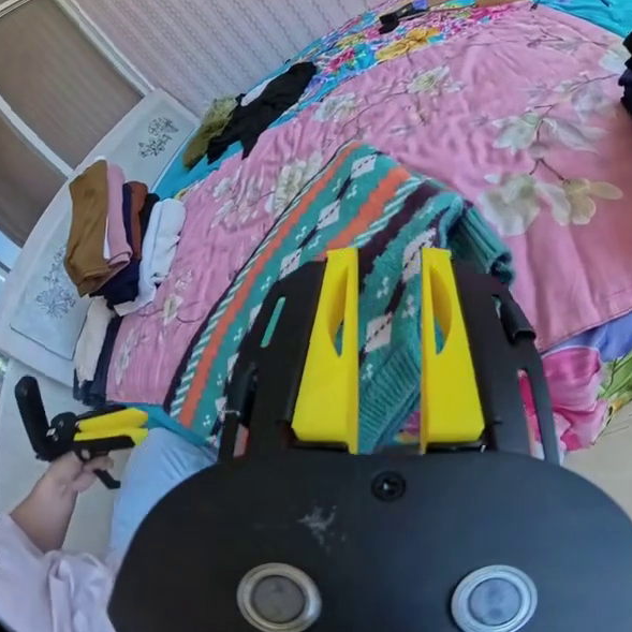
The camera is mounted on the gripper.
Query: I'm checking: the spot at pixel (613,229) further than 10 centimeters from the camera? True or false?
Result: true
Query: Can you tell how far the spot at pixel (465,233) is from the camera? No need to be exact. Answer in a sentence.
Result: The picture puts the spot at pixel (465,233) at a depth of 26 centimeters.
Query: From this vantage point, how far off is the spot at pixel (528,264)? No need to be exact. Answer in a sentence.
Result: Along the camera's viewing axis, the spot at pixel (528,264) is 26 centimeters out.
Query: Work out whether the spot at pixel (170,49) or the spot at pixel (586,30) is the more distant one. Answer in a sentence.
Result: Looking at the spot at pixel (170,49) and the spot at pixel (586,30), the one further back is the spot at pixel (170,49).
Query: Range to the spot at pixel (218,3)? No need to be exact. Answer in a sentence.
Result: From the viewpoint of this photo, the spot at pixel (218,3) is 120 centimeters away.
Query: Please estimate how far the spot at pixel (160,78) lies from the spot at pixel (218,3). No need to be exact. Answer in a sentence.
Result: The distance separating the spot at pixel (160,78) and the spot at pixel (218,3) is roughly 73 centimeters.
